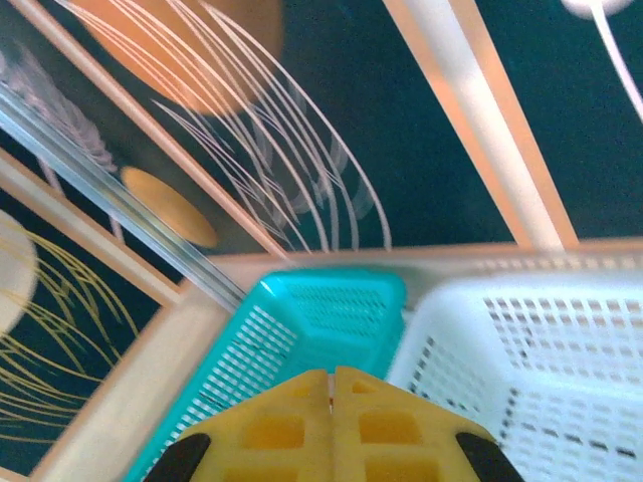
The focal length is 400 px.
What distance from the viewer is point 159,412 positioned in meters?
0.708

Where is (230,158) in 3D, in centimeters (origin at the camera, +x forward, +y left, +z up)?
(41.9, 9.6, 9.2)

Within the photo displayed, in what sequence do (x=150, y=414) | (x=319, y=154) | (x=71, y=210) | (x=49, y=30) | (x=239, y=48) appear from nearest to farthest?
1. (x=239, y=48)
2. (x=319, y=154)
3. (x=49, y=30)
4. (x=71, y=210)
5. (x=150, y=414)

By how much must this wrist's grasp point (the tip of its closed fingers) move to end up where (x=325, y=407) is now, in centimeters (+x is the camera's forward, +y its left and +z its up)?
(-2.2, 0.1, 0.5)

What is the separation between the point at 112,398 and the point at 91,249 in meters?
0.251

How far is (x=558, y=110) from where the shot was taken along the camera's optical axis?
0.214 meters

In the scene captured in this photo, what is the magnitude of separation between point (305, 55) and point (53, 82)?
387 millimetres

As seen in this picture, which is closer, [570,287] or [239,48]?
[570,287]

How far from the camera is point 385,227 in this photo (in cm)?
38.1

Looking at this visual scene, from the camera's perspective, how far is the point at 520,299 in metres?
0.300

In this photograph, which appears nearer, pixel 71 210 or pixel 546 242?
pixel 546 242

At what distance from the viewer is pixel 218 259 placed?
713mm

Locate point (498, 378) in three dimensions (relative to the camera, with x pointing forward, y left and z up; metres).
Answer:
(0.348, -0.157, -0.117)

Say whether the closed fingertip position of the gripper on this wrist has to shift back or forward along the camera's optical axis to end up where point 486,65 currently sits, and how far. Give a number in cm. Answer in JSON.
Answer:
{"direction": "forward", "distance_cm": 12.0}

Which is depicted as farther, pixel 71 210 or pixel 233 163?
pixel 71 210

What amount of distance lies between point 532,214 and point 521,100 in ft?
0.304

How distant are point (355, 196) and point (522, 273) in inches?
6.04

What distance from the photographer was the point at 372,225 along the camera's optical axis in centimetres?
39.1

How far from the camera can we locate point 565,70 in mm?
197

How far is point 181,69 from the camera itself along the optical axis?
1.124ft

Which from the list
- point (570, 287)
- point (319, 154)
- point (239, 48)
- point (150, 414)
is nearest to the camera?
point (570, 287)

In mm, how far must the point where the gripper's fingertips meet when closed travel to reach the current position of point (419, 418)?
29

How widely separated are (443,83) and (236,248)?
17.73 inches

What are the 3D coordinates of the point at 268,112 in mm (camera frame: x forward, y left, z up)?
(332, 44, 111)

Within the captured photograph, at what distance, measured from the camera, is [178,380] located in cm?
73.3

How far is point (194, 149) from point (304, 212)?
0.468ft

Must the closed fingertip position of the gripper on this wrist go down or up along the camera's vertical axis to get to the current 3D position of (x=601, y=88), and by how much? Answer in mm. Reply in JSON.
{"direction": "up", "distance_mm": 112}
